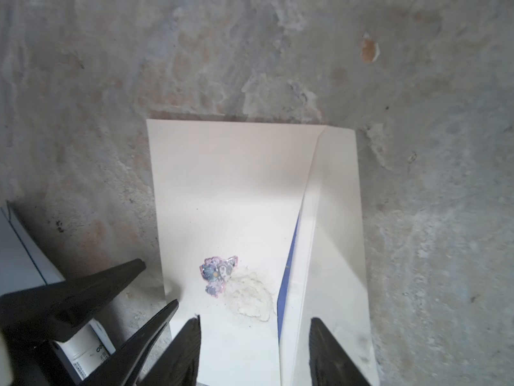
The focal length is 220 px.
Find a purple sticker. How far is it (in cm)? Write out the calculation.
Pixel: (216, 270)
Edges: (202, 264), (228, 278)
Apparent span = √((228 - 202)² + (278 - 264)²) = 30 px
Real span ≈ 2.2 cm
Depth = focal length · real span / apparent span = 220 · 2.2 / 30 = 16.1 cm
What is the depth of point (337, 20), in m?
0.104
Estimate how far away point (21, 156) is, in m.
0.181
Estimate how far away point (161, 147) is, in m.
0.145
